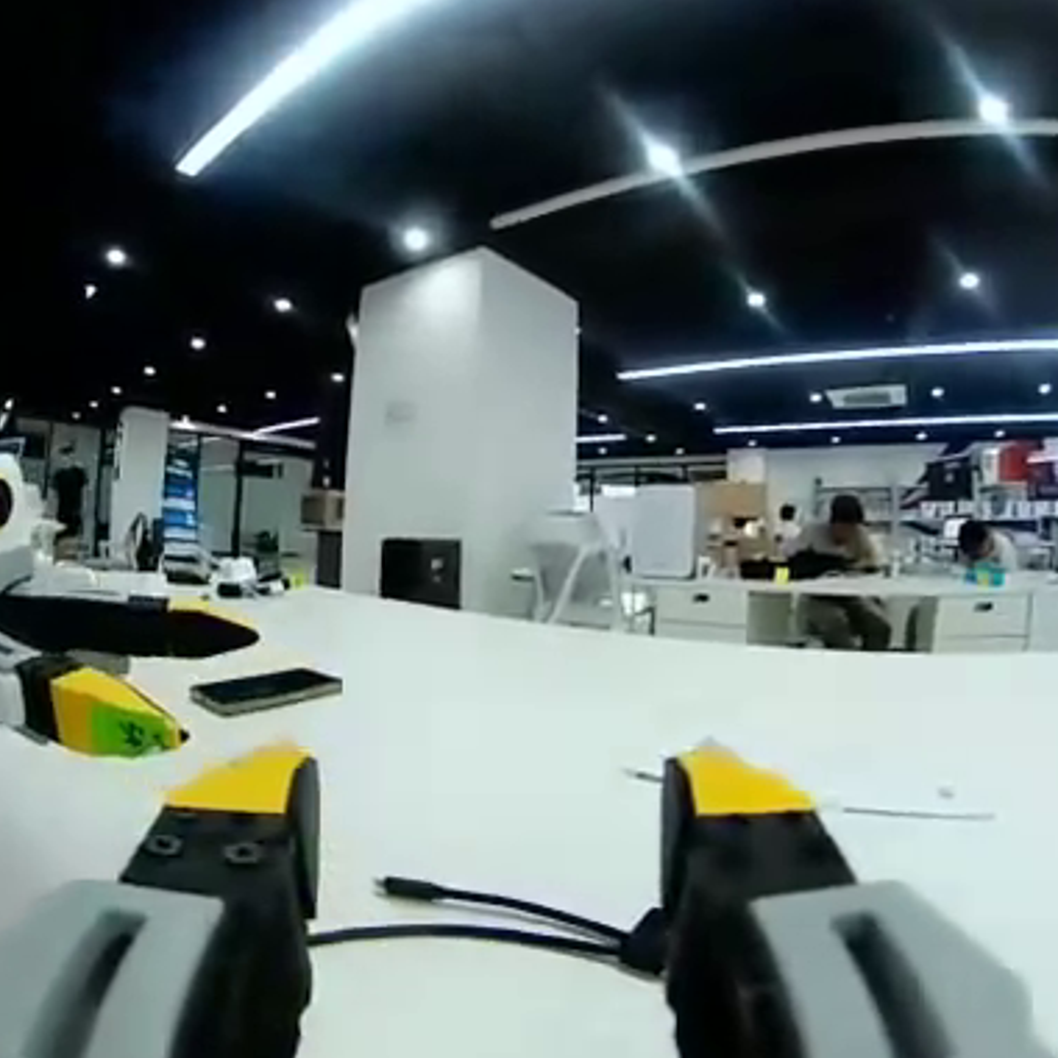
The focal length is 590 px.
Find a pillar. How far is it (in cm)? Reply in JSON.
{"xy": [460, 427], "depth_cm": 300.2}
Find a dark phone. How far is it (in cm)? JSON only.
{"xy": [282, 686], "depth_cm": 58.3}
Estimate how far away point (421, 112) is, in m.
2.231
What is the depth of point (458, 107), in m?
2.206
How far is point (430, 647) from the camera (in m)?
0.909
